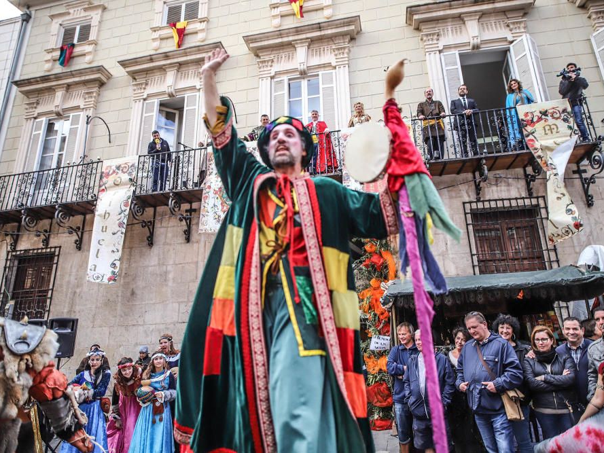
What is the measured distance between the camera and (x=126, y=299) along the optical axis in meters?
10.4

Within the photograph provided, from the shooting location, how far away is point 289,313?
198cm

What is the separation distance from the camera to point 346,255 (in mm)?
2263

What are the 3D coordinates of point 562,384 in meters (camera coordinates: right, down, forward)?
(2.67, 1.62, 4.56)

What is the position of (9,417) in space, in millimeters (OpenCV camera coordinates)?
(-1702, 1114, 2703)

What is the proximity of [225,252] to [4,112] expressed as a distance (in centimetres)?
1415

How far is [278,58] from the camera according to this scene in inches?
467

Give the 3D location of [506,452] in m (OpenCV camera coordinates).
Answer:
(2.07, 2.29, 4.54)

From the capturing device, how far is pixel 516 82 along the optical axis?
9251 mm

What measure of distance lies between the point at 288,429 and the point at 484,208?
8.63 metres

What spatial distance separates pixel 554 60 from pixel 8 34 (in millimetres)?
15634

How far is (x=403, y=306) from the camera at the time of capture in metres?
7.38

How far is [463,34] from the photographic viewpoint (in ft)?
35.5

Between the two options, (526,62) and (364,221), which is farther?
(526,62)

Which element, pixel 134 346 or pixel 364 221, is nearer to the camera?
pixel 364 221

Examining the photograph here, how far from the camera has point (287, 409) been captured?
5.75 feet

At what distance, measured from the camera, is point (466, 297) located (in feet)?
23.1

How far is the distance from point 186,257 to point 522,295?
708 centimetres

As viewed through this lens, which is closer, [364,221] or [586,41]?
[364,221]

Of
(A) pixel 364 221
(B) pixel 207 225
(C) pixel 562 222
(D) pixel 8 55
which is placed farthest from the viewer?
(D) pixel 8 55

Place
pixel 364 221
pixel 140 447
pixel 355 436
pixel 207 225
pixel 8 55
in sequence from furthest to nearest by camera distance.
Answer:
1. pixel 8 55
2. pixel 207 225
3. pixel 140 447
4. pixel 364 221
5. pixel 355 436

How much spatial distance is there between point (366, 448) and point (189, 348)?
952 millimetres

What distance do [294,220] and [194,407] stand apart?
1010 millimetres
